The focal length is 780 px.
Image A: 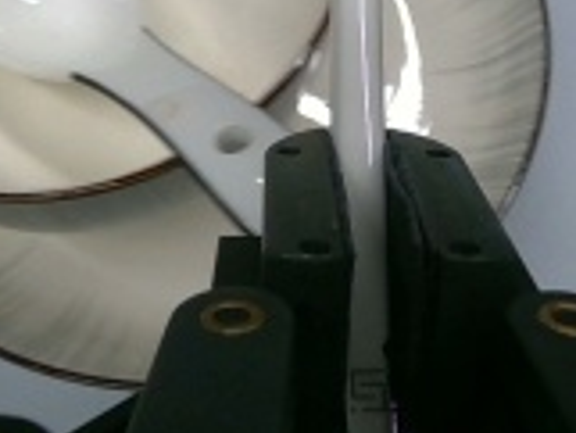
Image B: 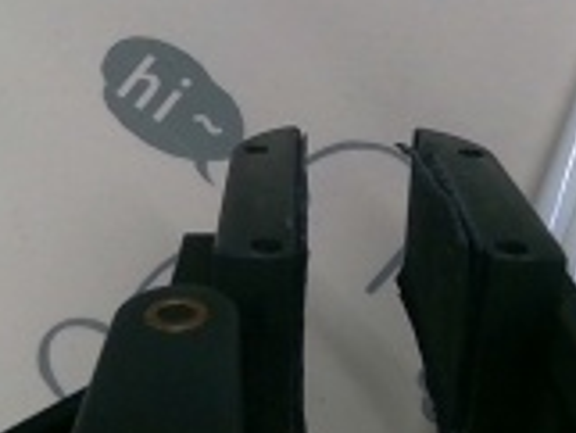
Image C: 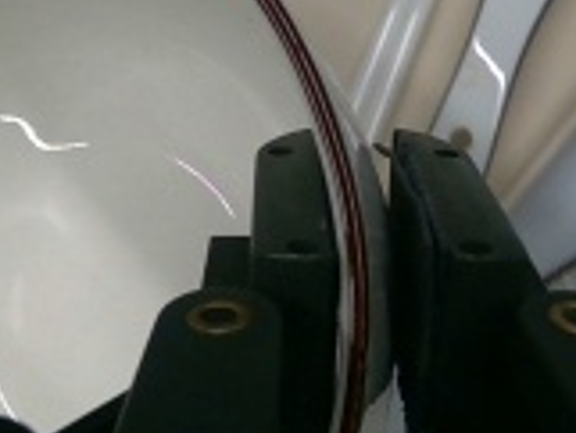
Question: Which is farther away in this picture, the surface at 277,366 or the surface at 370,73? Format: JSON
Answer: {"estimate": "surface at 370,73"}

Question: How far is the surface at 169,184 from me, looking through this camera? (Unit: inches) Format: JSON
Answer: {"estimate_in": 7.0}

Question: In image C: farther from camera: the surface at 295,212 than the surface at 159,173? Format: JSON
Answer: {"estimate": false}

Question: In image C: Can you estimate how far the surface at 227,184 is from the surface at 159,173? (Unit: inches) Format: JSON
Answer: {"estimate_in": 0.7}

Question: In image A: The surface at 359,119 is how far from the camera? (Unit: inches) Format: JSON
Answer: {"estimate_in": 4.0}

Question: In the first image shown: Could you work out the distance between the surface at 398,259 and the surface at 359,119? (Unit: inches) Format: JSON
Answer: {"estimate_in": 0.8}

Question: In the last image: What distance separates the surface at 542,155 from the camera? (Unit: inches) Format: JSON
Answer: {"estimate_in": 7.5}

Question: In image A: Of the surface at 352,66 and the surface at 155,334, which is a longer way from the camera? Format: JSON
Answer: {"estimate": "surface at 155,334"}

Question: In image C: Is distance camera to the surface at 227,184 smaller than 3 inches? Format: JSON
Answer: {"estimate": false}

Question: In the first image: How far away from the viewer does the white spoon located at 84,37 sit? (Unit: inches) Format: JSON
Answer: {"estimate_in": 7.3}

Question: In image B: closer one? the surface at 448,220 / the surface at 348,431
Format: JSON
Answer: {"estimate": "surface at 448,220"}

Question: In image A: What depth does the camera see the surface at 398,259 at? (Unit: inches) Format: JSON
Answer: {"estimate_in": 3.6}

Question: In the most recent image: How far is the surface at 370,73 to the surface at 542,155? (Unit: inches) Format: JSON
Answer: {"estimate_in": 2.0}

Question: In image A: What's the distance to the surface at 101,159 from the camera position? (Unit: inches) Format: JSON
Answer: {"estimate_in": 7.9}

